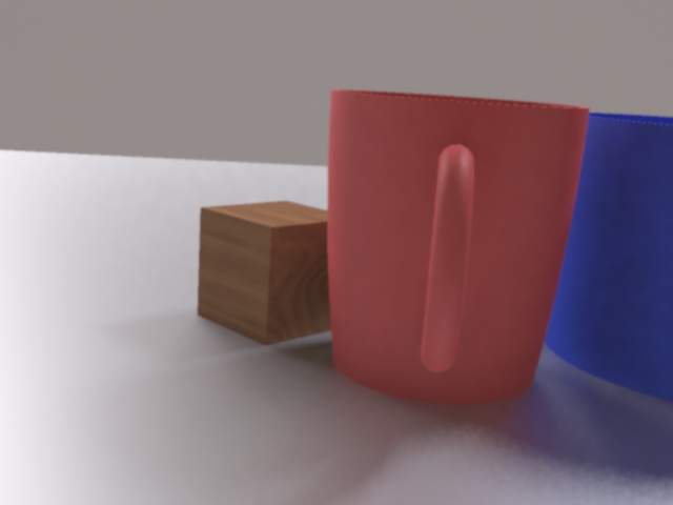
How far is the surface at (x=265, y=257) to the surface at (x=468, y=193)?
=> 11.3 centimetres
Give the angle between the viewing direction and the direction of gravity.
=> 78°
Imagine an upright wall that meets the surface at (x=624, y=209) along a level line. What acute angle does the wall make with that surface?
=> 0°
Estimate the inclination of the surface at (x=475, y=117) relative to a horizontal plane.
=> 89°
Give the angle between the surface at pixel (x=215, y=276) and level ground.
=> 90°
